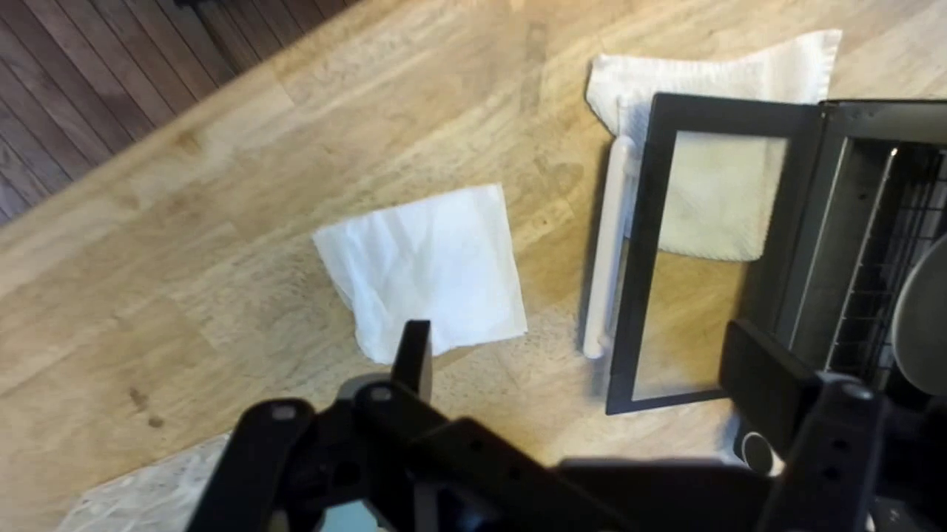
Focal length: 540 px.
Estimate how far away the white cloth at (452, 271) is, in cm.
47.8
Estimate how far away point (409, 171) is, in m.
0.458
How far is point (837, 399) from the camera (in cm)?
11.3
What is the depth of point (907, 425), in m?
0.112
